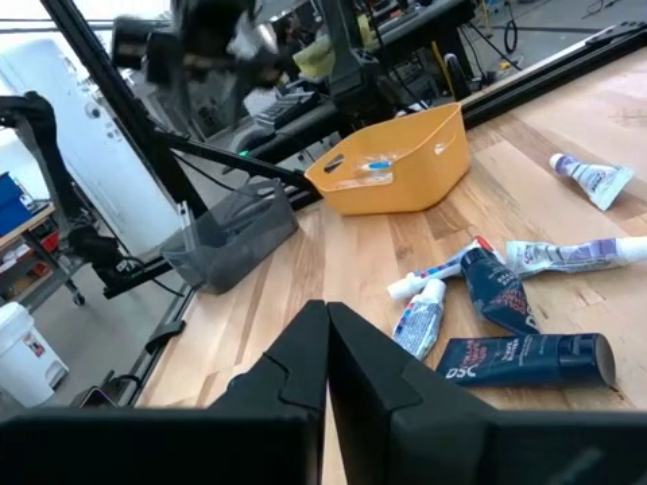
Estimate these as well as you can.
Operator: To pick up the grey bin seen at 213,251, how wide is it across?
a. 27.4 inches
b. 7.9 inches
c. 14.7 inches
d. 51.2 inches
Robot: b
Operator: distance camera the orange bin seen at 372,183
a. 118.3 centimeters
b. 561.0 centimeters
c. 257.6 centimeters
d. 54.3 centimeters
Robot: d
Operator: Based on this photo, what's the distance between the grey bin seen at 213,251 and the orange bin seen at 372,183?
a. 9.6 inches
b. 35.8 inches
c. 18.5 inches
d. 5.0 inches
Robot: a
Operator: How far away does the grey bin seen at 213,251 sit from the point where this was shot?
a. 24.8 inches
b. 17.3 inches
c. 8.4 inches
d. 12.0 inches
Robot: a
